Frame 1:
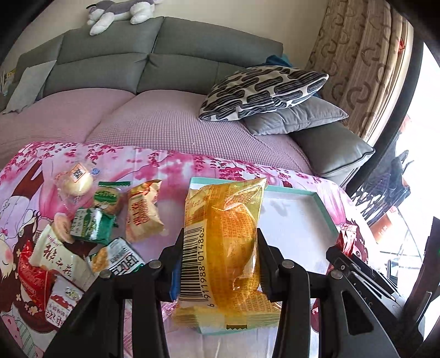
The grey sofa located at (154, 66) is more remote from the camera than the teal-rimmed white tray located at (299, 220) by 0.356 m.
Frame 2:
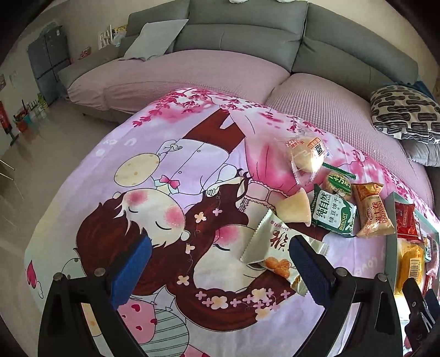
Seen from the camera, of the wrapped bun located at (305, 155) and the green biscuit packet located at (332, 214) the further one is the wrapped bun.
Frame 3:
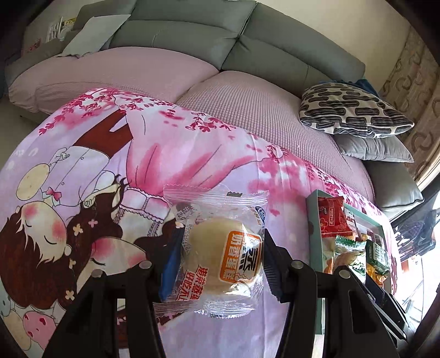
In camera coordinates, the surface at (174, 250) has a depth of 0.091 m.
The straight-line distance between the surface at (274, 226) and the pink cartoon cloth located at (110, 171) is 0.226 m.
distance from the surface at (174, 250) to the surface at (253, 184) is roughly 0.183 m
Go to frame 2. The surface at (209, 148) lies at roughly 0.238 m from the camera.
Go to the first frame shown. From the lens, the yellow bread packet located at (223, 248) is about 0.088 m away.
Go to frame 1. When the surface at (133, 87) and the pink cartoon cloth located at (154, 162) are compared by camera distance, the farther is the surface at (133, 87).
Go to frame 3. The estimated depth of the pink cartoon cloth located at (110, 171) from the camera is 0.178 m.
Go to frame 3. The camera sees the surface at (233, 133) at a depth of 0.306 m.
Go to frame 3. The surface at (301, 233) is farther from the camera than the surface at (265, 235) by 0.122 m.
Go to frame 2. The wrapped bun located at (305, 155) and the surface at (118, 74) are 0.923 m apart.
